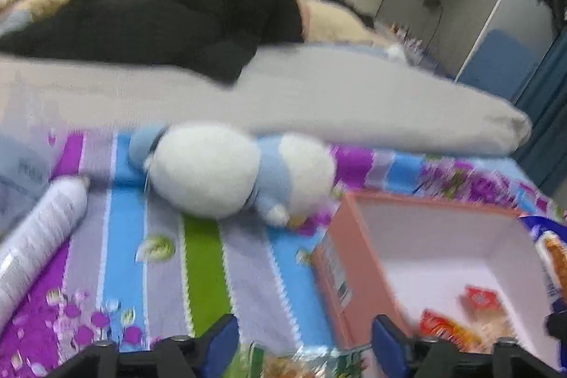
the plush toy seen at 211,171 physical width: 10 centimeters
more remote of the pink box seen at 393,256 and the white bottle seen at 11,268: The pink box
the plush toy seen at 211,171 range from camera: 36 centimeters
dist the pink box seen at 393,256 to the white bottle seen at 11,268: 47 centimeters
